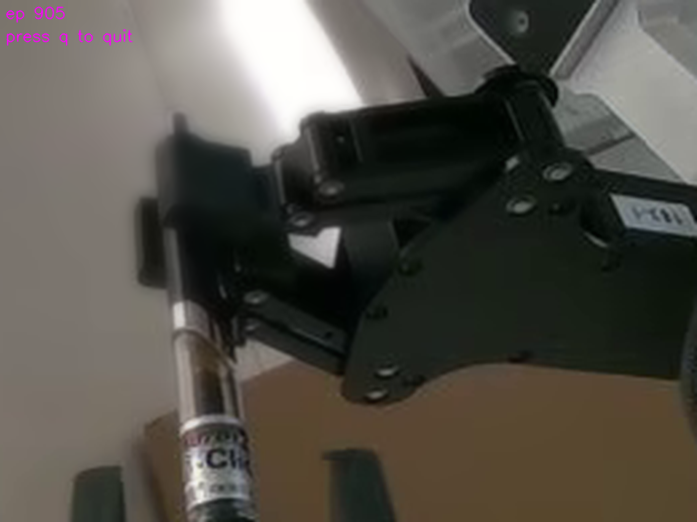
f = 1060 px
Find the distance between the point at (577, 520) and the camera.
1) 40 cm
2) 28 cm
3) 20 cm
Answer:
3
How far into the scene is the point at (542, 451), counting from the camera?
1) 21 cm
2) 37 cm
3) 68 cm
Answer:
1
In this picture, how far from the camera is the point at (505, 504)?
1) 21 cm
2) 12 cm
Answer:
1
